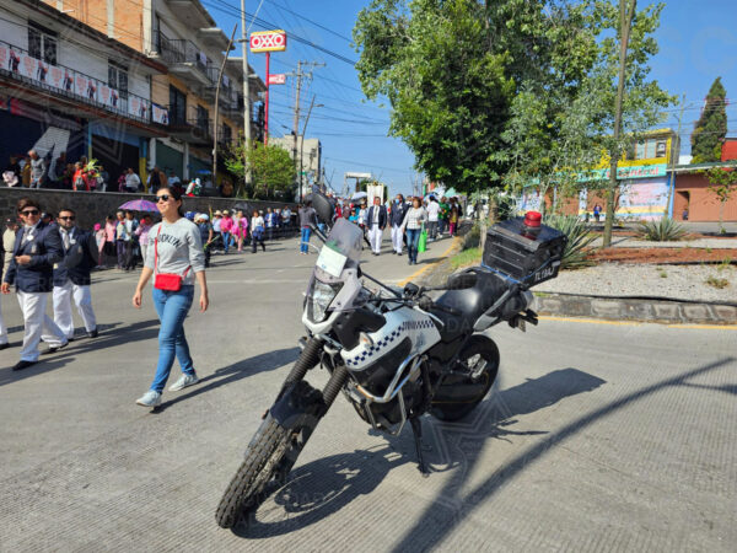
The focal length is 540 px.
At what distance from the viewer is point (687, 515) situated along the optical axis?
2.88 metres

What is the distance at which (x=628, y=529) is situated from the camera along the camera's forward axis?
276 cm

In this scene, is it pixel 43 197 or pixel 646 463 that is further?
pixel 43 197

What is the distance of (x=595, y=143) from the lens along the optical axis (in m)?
12.3

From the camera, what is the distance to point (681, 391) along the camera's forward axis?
15.9 ft

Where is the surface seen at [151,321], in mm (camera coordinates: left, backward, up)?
(3228, -8039, -668)

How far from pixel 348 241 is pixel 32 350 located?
4.72 metres

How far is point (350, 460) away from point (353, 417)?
2.51 ft

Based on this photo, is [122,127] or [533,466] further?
[122,127]

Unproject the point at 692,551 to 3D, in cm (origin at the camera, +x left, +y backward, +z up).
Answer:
(-154, -257, -131)

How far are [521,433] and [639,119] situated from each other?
12957mm

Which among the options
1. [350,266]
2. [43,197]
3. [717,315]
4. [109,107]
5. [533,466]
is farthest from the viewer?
[109,107]

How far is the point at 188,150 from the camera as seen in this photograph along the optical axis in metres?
34.7

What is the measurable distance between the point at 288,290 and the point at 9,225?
20.0ft

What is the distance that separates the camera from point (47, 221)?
21.0ft

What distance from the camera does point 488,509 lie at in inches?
115

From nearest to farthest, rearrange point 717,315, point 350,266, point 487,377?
point 350,266 → point 487,377 → point 717,315

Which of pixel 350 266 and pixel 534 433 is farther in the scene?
pixel 534 433

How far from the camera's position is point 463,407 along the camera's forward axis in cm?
404

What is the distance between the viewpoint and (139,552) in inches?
100

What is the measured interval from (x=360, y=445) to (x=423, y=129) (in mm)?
13182

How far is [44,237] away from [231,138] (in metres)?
40.0

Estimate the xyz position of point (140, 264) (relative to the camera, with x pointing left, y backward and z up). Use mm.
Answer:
(6950, -16469, 356)
